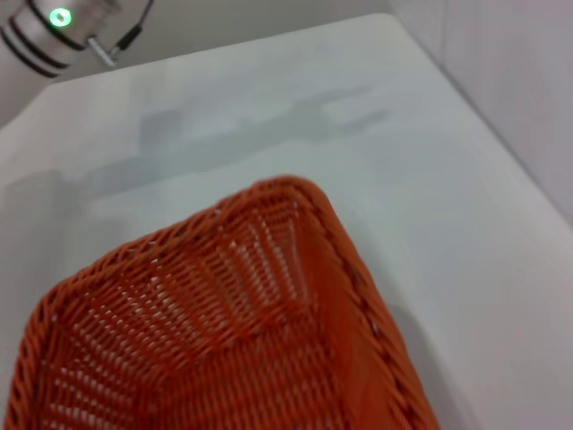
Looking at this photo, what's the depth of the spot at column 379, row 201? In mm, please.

497 mm

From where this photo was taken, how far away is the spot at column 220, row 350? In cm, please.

44.2 cm

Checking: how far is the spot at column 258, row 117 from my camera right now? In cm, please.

63.1 cm

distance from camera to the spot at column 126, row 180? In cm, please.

57.6 cm

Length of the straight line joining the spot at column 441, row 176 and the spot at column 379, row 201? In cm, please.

6.4 cm

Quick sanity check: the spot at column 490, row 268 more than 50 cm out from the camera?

no

